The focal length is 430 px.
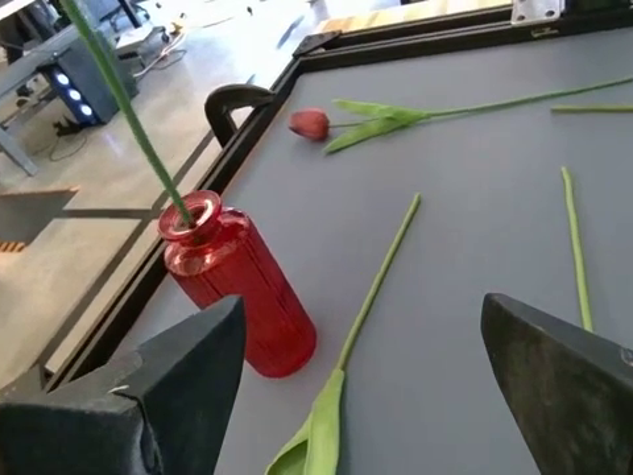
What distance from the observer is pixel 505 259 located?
29.6cm

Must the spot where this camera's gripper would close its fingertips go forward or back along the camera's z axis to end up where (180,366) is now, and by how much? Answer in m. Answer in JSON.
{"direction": "back", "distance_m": 0.039}

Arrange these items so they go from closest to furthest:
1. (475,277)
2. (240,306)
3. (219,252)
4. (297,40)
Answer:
(240,306) → (219,252) → (475,277) → (297,40)

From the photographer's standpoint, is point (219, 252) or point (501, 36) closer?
point (219, 252)

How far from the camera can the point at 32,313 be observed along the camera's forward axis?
1809 mm

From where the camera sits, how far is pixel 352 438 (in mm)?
246

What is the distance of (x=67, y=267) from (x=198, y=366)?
2199mm

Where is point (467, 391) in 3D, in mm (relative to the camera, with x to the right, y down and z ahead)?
(87, 89, 243)

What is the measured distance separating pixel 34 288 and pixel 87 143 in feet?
4.42

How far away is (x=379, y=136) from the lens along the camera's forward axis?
44.9 centimetres

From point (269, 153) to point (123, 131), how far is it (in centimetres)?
275.6

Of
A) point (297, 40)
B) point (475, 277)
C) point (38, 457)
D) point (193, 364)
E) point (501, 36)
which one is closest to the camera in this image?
point (38, 457)

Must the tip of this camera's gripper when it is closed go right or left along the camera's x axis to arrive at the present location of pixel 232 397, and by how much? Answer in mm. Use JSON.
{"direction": "left", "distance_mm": 31}

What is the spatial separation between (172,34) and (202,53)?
663 mm

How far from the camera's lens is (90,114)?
306.2cm

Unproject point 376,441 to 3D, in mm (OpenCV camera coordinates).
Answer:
(34, 116, 241)

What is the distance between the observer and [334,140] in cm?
45.9

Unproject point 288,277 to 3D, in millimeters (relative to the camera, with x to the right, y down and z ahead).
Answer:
(-23, 33, 352)

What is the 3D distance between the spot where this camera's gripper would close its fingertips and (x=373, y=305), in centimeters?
20.1

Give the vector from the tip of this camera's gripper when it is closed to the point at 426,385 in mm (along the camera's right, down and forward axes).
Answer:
(54, 69, 144)

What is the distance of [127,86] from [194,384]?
3.64 metres

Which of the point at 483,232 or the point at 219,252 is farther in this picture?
the point at 483,232

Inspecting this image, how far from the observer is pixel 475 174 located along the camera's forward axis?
0.36m

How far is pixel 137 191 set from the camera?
2.25 metres

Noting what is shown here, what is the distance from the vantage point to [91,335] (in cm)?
35.3

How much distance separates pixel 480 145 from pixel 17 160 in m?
3.20

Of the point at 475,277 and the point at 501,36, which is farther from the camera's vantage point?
the point at 501,36
